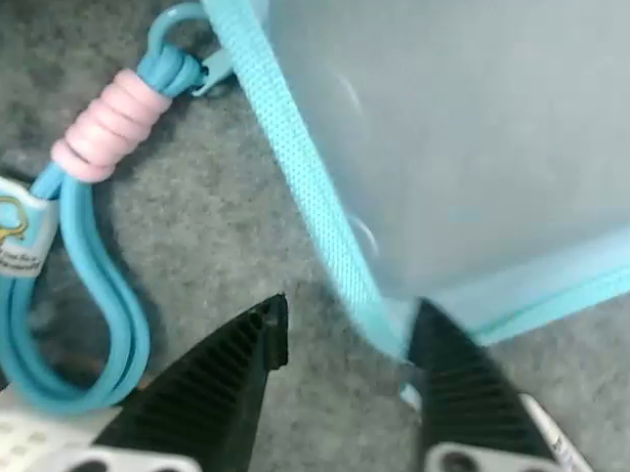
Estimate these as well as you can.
Work out how far pixel <107, 354> is from the camera's viewpoint.
0.163 m
How far does the camera sit from pixel <585, 149>?
0.140 m
Is the camera more than 0.067 m away from pixel <237, 165>?
yes
What's the z-distance of pixel <396, 388> from the camera?
0.172 m
